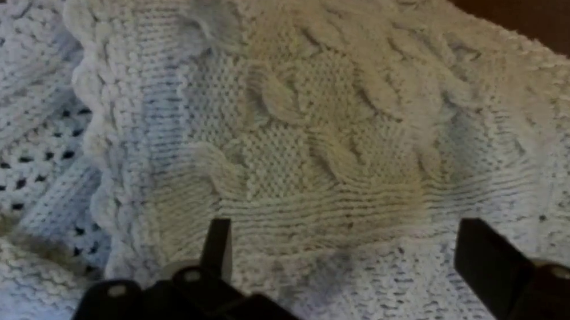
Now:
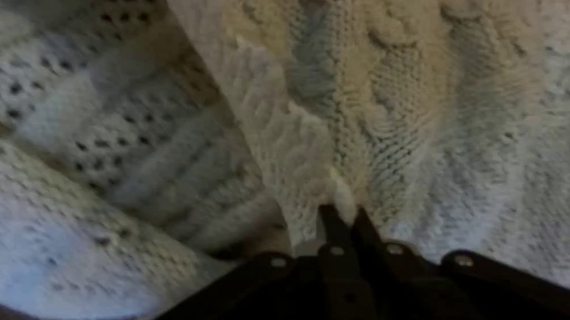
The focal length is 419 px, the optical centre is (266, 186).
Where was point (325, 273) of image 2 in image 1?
on the gripper
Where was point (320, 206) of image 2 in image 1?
moved
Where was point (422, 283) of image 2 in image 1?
on the gripper
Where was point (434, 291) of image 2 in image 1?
on the gripper
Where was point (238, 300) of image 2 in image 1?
on the gripper
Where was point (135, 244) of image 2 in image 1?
out of view
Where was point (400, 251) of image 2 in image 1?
on the gripper
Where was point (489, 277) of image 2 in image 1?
on the gripper
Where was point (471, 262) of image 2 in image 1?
on the gripper
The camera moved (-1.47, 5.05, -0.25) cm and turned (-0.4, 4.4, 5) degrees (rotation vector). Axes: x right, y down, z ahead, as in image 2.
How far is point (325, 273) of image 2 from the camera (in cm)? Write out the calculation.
Same point in image 1: it moves with the camera, so can't triangulate
Estimated depth ≈ 11.3 cm
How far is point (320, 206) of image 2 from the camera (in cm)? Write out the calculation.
Same point in image 1: it moved, so can't triangulate
Estimated depth ≈ 16.5 cm
